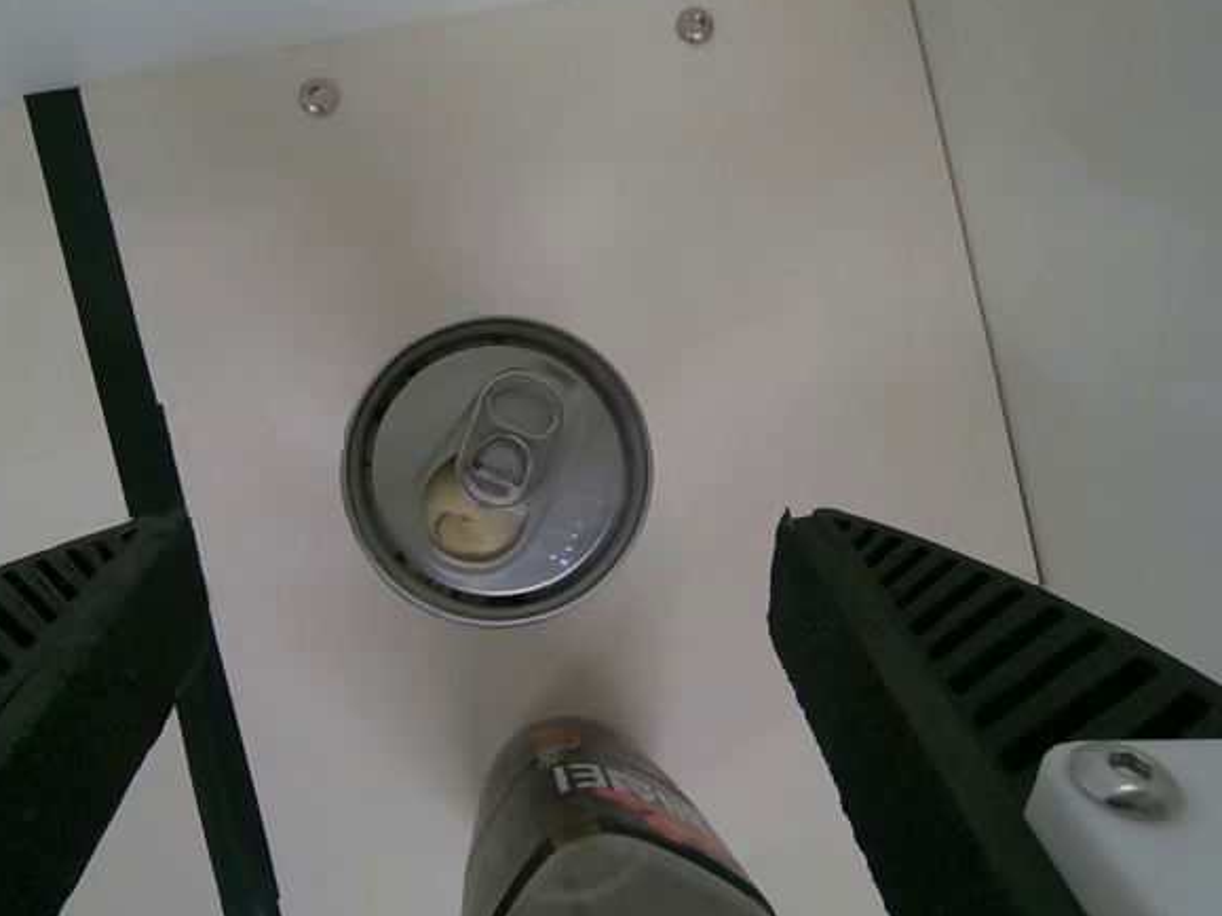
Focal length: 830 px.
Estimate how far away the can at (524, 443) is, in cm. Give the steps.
Actual span ≈ 5.4 cm
Edges: (387, 581), (606, 362)
Apparent span = √((606 − 387)² + (581 − 362)²) = 310 px
Depth = focal length × actual span / apparent span = 830 × 5.4 / 310 = 14.5 cm
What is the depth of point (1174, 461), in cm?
24.6
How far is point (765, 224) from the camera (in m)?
0.30
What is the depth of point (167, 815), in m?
0.28
